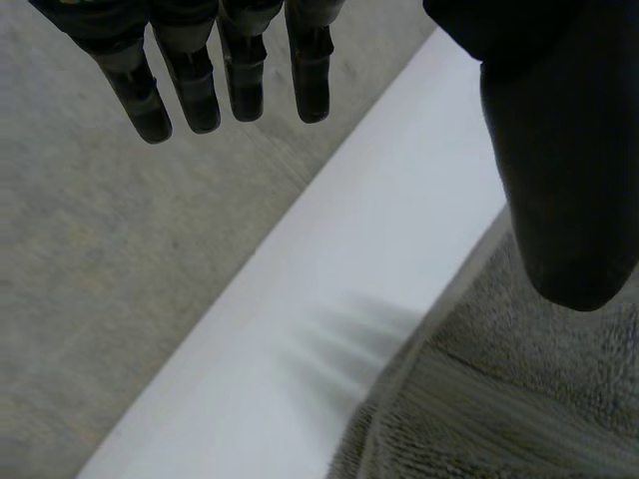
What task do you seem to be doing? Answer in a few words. Handling a towel
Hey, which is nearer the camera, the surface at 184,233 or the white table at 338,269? white table at 338,269
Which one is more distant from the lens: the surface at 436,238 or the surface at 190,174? surface at 190,174
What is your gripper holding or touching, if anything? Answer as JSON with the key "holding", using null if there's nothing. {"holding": null}
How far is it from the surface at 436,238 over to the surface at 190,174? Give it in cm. 38.2
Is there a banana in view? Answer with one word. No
